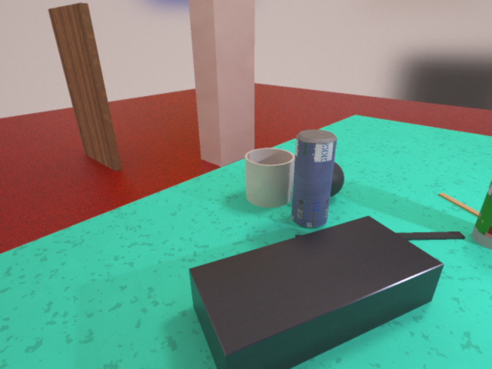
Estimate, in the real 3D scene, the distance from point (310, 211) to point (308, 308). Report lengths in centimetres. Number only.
19

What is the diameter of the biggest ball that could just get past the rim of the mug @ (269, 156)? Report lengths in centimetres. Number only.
7

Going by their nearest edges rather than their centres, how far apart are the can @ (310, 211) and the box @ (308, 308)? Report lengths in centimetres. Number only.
6

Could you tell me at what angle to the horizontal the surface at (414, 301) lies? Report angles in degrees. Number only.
90

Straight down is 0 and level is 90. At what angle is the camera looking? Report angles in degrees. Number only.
64

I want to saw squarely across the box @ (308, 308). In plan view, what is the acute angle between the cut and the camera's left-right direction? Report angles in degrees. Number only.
66

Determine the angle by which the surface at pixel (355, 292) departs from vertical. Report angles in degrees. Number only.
90

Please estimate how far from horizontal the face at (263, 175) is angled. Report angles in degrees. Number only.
89

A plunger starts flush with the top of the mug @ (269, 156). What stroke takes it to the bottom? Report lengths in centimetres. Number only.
7

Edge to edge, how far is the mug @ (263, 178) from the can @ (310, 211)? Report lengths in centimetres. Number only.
3

